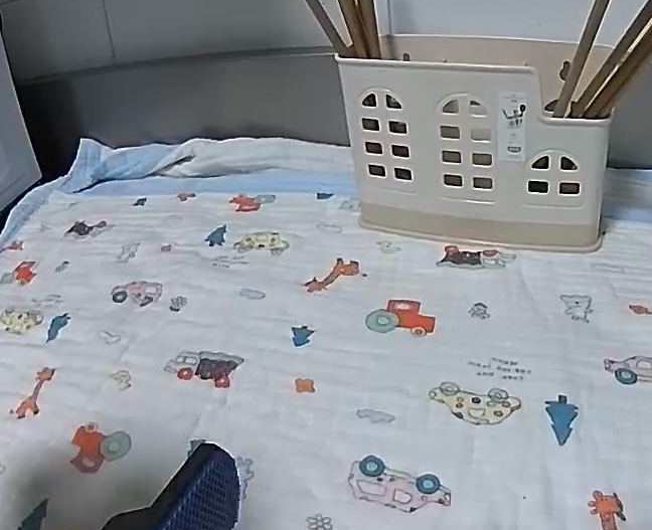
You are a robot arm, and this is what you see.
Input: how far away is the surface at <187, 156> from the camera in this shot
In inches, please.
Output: Around 25.1 in
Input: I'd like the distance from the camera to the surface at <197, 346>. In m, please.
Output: Around 0.416 m
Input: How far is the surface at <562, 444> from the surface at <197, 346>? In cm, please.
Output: Around 24.5 cm
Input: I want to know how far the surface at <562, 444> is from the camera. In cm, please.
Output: Around 29.6 cm
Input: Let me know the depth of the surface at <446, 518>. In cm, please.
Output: Around 27.6 cm
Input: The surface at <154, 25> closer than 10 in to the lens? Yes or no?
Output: No
